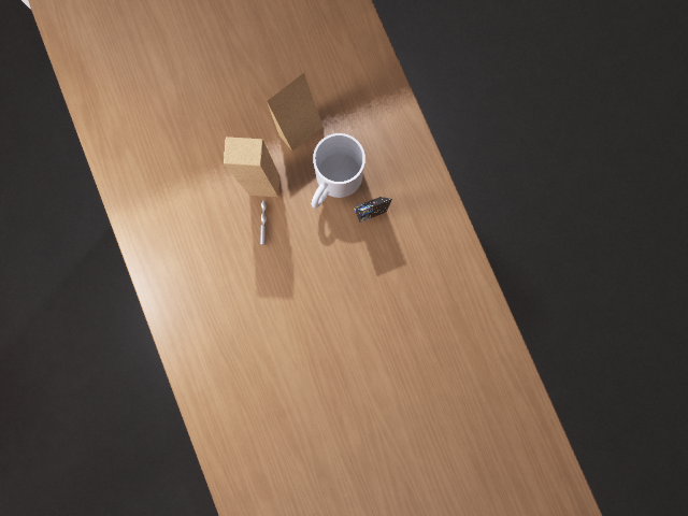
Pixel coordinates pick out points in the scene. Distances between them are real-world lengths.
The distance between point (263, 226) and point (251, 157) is 0.175m.
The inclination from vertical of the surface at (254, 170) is 1 deg.
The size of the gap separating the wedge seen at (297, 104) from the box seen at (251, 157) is 0.045m.
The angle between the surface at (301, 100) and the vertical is 14 deg.
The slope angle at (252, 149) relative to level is 0 deg.
